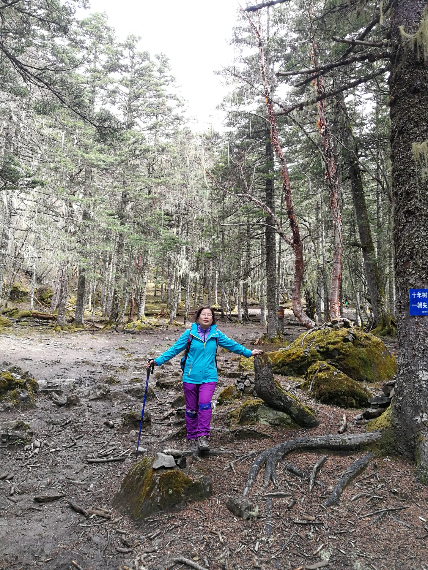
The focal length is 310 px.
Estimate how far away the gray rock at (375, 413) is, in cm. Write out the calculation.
Edges: (362, 414), (385, 410)
True size: about 32.2 cm
Size in the image = sqrt((385 - 362)^2 + (414 - 410)^2) = 23 px
Distance from the camera = focal length * true size / size in the image = 310 * 32.2 / 23 = 434.0 cm
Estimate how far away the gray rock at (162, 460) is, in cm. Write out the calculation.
Edges: (152, 464), (175, 464)
True size: about 26.1 cm
Size in the image = 175 - 152 = 23 px
Distance from the camera = focal length * true size / size in the image = 310 * 26.1 / 23 = 351.8 cm
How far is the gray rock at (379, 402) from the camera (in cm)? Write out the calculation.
Edges: (368, 402), (390, 400)
True size: about 32.1 cm
Size in the image = sqrt((390 - 368)^2 + (402 - 400)^2) = 22 px
Distance from the camera = focal length * true size / size in the image = 310 * 32.1 / 22 = 452.3 cm
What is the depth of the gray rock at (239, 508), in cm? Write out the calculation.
Edges: (225, 501), (256, 514)
True size: about 32.1 cm
Size in the image = sqrt((256 - 225)^2 + (514 - 501)^2) = 34 px
Distance from the camera = focal length * true size / size in the image = 310 * 32.1 / 34 = 292.7 cm
